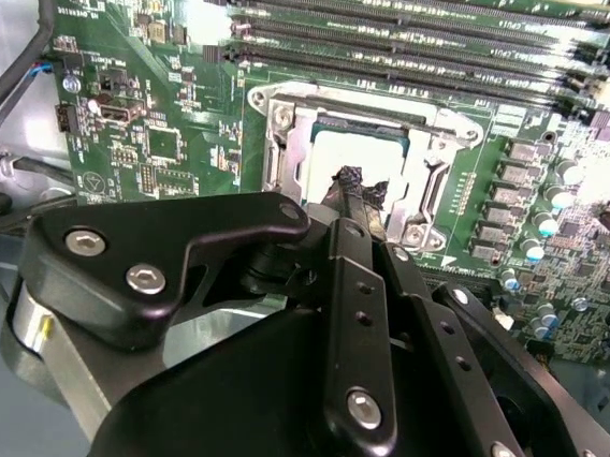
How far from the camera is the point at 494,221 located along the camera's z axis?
0.19 metres

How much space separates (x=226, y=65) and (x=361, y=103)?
2.36 inches

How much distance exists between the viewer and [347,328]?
77 millimetres

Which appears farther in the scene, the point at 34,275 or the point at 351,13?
the point at 351,13

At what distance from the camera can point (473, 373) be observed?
8.0 cm

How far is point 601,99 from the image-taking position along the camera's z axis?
0.15 m

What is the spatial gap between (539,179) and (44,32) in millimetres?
217

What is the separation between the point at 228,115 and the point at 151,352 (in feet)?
0.46

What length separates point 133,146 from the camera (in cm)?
21.0

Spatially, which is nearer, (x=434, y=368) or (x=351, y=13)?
(x=434, y=368)

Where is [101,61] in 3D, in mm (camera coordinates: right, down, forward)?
(-90, -74, 191)

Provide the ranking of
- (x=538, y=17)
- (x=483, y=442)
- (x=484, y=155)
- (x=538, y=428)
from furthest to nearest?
(x=484, y=155) → (x=538, y=17) → (x=538, y=428) → (x=483, y=442)

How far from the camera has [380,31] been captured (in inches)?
6.48

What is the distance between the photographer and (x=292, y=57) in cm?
17.5

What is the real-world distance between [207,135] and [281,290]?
0.379ft

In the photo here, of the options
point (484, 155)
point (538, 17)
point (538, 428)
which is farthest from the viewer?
point (484, 155)

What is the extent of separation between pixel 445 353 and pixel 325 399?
3.2 cm

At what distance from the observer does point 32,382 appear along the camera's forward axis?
0.08 meters

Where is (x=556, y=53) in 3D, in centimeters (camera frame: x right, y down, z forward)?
(9.5, -6.7, 15.8)

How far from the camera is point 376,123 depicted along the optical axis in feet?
0.60

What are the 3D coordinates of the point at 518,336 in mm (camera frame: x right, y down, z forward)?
(119, 60, 233)

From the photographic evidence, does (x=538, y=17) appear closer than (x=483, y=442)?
No
